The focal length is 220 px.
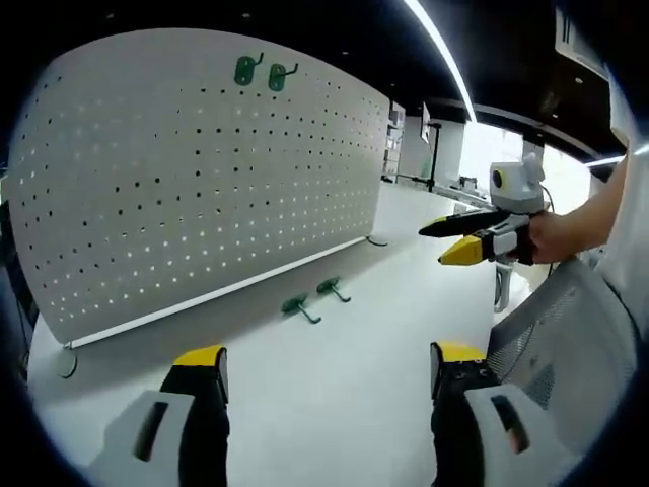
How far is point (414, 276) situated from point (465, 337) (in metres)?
0.174

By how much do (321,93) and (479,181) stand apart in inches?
207.54

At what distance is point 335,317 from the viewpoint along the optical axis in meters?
0.285

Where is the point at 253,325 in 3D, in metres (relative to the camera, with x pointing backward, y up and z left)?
(-0.252, -0.099, 0.095)

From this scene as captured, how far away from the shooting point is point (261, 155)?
0.265 metres

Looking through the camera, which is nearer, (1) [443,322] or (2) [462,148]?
(1) [443,322]

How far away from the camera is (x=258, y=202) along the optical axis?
0.953ft

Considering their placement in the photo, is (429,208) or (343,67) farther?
(343,67)

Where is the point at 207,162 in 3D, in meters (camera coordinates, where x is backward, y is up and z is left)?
(-0.214, 0.102, 0.143)

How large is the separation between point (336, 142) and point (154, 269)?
35.2 cm

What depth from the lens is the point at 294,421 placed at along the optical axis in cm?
14.5

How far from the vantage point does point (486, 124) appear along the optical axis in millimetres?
3515

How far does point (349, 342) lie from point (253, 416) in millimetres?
144

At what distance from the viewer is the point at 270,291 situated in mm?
321

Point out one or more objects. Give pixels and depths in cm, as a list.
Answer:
- white table (345,407): 16.4 cm
- white pegboard (203,171): 21.5 cm

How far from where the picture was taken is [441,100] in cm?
356.1

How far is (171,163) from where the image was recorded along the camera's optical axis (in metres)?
0.181

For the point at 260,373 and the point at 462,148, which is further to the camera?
the point at 462,148
